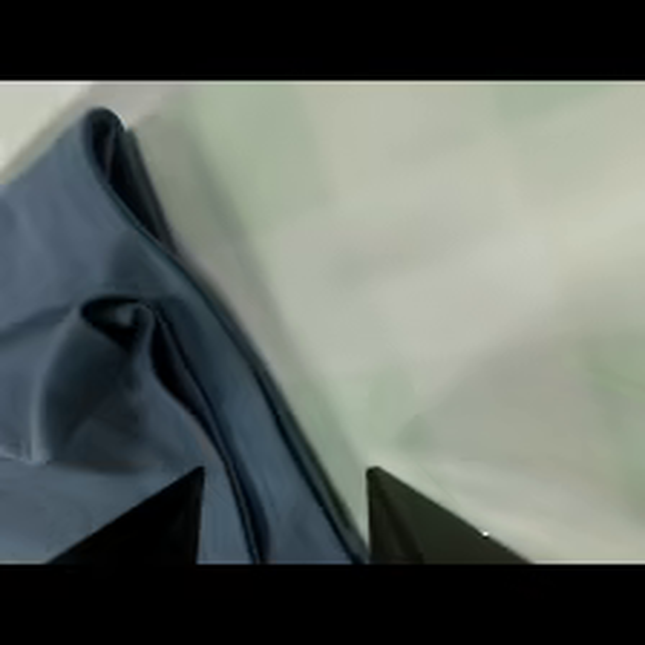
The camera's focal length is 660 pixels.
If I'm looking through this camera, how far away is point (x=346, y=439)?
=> 19.3 centimetres
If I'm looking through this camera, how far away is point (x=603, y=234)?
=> 12.8 centimetres
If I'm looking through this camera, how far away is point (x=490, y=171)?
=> 13.6 centimetres
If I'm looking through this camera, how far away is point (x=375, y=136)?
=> 14.9 centimetres
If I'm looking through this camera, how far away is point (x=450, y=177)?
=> 14.2 centimetres
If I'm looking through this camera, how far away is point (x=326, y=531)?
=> 20.6 centimetres
